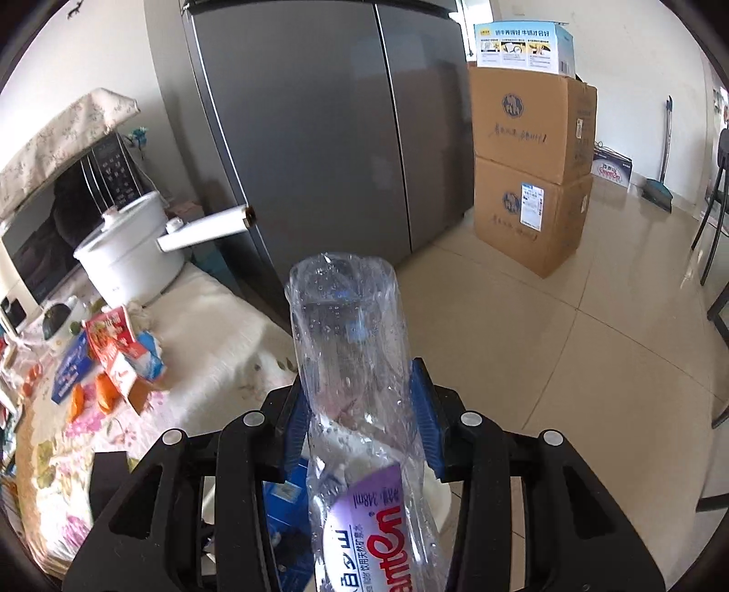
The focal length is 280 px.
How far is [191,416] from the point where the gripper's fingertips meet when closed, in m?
0.260

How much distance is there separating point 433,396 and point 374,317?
0.037 metres

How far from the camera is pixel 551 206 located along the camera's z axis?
0.609 metres

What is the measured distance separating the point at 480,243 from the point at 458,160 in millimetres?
302

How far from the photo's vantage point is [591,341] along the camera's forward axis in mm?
549

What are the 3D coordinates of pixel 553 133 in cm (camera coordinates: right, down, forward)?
(47.1, -40.8, 49.1)

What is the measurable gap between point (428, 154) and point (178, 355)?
2.558 feet

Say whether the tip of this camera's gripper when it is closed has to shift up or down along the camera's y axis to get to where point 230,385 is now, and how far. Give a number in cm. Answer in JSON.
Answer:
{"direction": "down", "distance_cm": 6.9}

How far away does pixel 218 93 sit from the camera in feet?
1.020

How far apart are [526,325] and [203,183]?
95.1 cm

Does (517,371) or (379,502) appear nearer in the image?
(379,502)

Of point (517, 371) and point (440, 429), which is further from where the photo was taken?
point (517, 371)

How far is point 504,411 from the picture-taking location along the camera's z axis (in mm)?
494

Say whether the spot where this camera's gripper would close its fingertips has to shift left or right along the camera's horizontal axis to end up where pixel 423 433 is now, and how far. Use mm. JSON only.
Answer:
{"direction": "right", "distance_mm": 18}

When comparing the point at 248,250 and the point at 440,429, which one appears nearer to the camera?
the point at 440,429

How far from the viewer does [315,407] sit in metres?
0.091

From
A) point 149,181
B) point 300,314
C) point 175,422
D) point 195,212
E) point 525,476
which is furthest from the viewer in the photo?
point 195,212

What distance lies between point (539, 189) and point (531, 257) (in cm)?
22.5

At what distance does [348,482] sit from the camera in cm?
7.5

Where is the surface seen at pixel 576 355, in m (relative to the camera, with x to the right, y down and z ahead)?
(0.520, 0.144, 0.537)

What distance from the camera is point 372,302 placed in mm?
110

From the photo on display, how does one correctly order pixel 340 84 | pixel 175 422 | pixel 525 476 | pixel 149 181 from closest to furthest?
pixel 525 476, pixel 175 422, pixel 340 84, pixel 149 181

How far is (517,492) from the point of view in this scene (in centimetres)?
36.8

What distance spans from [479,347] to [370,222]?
40.1 centimetres

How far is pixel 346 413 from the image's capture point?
0.280 ft

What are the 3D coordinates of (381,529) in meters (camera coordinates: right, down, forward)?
(0.005, 0.071, 0.064)

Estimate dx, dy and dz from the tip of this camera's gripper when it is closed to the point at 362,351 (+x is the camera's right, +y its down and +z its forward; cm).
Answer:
(-0.2, -1.7, -3.1)
